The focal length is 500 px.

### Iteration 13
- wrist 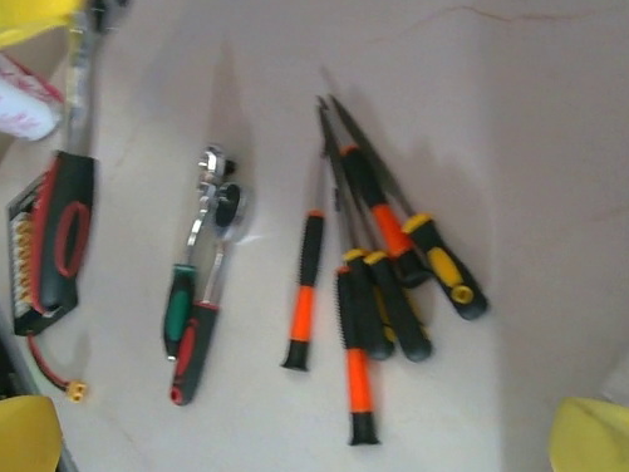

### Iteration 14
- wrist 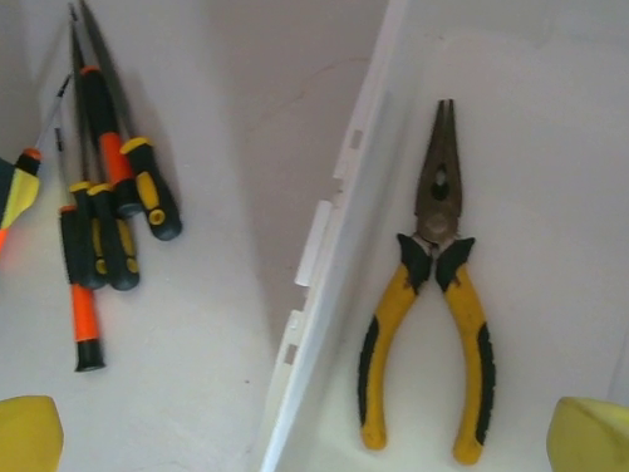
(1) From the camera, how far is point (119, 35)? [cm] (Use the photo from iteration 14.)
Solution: 30 centimetres
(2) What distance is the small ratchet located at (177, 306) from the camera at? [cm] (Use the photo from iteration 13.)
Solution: 32 centimetres
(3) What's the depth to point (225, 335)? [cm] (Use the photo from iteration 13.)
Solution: 32 centimetres
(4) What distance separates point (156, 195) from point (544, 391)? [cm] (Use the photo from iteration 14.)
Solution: 21 centimetres
